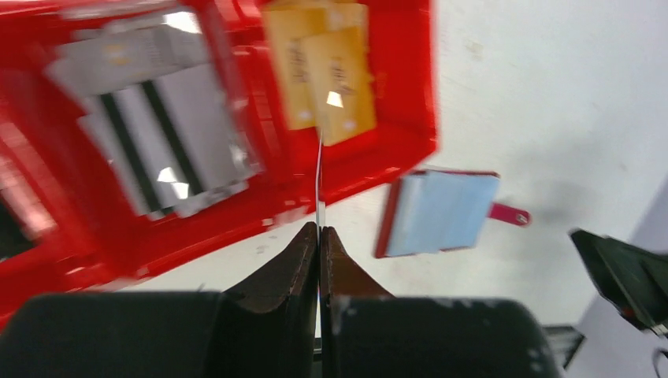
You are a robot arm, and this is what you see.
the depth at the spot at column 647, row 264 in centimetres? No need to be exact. Relative to the camera, the spot at column 647, row 264 sits at a depth of 30 centimeters.
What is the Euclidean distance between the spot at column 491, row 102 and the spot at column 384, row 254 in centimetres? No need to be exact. Measured in 3D, the distance from the spot at column 491, row 102 to the spot at column 384, row 254 is 21 centimeters.
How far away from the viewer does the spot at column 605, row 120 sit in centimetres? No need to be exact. The camera depth at the spot at column 605, row 120 is 48 centimeters.
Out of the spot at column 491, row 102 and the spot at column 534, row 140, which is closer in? Depth-wise, of the spot at column 491, row 102 and the spot at column 534, row 140, the nearer is the spot at column 491, row 102.
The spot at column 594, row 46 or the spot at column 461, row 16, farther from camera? Of the two, the spot at column 594, row 46 and the spot at column 461, row 16, the farther is the spot at column 594, row 46.
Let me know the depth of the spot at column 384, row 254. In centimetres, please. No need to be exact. The camera sees the spot at column 384, row 254 at a depth of 38 centimeters.
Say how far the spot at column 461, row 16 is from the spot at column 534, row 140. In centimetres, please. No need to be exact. The estimated distance from the spot at column 534, row 140 to the spot at column 461, row 16 is 20 centimeters.
